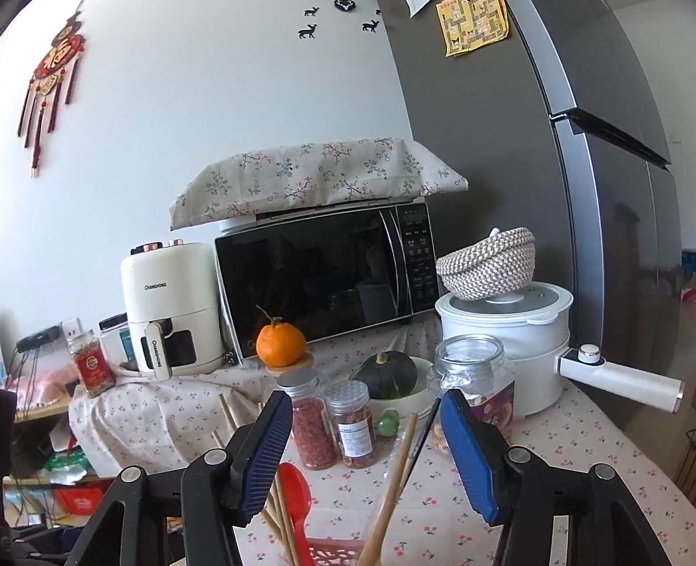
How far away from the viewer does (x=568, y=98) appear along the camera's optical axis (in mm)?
384

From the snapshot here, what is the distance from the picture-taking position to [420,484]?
0.323 m

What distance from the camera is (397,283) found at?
631mm

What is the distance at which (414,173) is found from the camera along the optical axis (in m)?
0.605

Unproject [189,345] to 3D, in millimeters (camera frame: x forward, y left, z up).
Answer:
(585, 337, -123)

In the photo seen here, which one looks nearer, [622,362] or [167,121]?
[622,362]

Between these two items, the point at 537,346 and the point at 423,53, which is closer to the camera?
the point at 537,346

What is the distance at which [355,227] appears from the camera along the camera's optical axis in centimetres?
60.2

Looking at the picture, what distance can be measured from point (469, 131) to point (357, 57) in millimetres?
528

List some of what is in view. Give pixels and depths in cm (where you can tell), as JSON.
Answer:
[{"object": "red spoon", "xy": [299, 496], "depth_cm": 17.3}, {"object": "fridge", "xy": [542, 190], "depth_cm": 51.7}, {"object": "white electric pot", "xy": [507, 345]}, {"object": "microwave", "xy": [316, 280], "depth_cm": 59.7}]

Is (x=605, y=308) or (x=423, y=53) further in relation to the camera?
(x=423, y=53)

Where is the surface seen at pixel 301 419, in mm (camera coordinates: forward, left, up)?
(373, 63, -176)

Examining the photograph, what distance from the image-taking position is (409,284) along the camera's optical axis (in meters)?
0.643

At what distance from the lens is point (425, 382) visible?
1.549 feet

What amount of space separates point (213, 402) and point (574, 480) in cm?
62.1

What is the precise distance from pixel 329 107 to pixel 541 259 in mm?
760

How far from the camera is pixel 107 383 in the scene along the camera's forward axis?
1.784 feet

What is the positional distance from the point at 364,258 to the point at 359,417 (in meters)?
0.329
